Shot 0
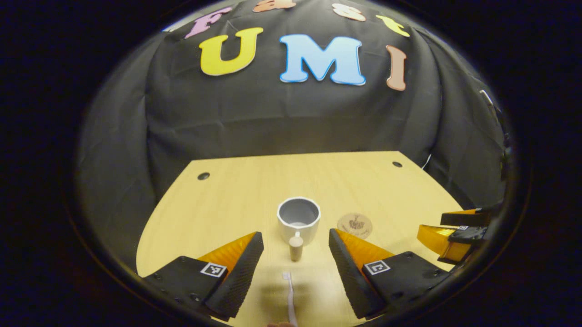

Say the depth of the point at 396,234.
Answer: 27.0 cm
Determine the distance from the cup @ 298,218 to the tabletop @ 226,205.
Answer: 21.8 cm
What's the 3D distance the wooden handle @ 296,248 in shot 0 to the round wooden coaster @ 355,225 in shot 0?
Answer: 20.2 cm
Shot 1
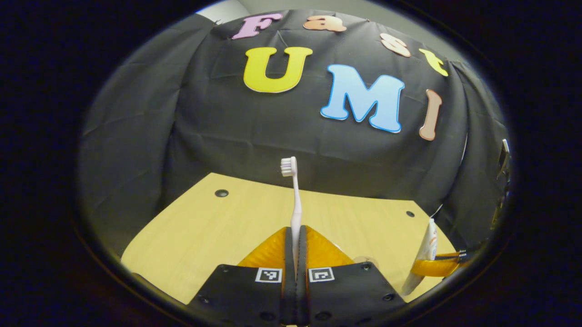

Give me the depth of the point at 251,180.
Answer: 73.6 cm
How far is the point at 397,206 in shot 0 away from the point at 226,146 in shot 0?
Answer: 79.2 cm
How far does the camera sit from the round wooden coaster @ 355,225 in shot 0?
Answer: 31.7 cm
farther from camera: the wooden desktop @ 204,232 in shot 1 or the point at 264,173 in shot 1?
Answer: The point at 264,173 in shot 1
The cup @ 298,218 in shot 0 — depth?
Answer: 32.4 cm
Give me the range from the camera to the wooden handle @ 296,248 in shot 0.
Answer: 19.2 cm
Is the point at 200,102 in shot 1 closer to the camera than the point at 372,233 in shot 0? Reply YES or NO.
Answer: NO
